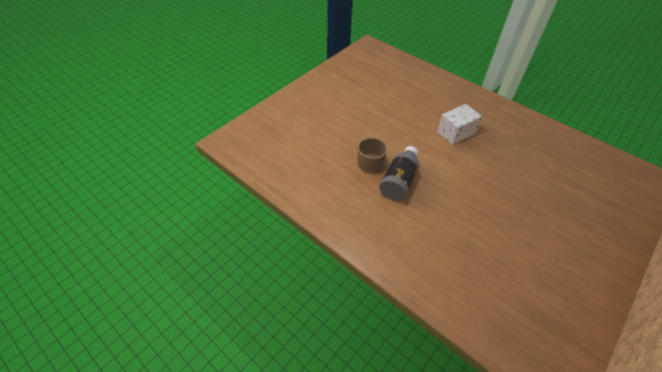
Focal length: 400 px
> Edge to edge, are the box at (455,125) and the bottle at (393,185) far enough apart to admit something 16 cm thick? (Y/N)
N
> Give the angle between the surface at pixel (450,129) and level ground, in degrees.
About 89°
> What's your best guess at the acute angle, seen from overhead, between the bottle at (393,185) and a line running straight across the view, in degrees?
About 64°
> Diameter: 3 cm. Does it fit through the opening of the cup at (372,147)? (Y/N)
Y
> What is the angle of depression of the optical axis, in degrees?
About 51°
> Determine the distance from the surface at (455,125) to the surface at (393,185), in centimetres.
About 23 cm
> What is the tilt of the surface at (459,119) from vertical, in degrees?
About 89°
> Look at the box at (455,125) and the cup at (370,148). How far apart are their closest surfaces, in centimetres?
About 17 cm
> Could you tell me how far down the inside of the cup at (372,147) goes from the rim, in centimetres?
About 4 cm
